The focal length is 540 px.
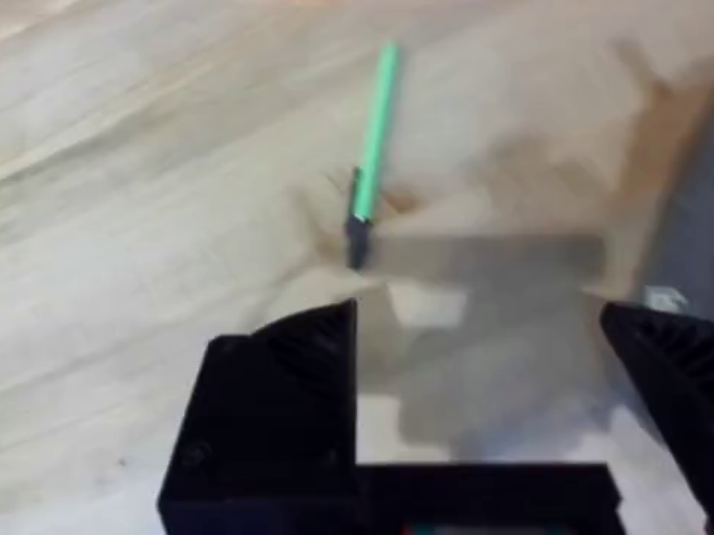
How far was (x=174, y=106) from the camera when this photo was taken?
36.8 cm

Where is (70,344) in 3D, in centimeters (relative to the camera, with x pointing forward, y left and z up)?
(36.8, 19.5, -5.2)

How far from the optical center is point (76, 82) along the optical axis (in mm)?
378

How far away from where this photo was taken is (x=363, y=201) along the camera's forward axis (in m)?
0.339

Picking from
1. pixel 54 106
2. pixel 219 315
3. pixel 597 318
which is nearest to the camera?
pixel 597 318

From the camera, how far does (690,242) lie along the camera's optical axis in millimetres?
276

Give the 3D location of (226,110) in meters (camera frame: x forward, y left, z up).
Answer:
(0.363, 0.087, 0.105)

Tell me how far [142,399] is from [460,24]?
32.0cm

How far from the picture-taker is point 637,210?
32.6 cm

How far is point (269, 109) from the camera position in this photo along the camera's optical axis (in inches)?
14.14

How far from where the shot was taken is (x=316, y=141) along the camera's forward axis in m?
0.354

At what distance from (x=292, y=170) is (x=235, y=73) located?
0.077 meters

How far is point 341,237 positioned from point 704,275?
0.200 m

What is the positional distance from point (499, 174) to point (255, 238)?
6.34 inches

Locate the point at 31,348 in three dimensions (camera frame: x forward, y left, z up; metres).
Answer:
(0.372, 0.223, -0.056)

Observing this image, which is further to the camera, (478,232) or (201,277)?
(201,277)

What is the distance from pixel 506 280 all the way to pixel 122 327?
25.4 centimetres

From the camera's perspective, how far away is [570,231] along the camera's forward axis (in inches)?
13.01

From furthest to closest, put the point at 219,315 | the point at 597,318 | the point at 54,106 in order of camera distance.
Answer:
the point at 54,106 → the point at 219,315 → the point at 597,318

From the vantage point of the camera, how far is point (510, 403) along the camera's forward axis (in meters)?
0.329

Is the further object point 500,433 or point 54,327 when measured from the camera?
point 54,327

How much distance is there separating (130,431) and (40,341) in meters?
0.089

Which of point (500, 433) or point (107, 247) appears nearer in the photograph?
point (500, 433)
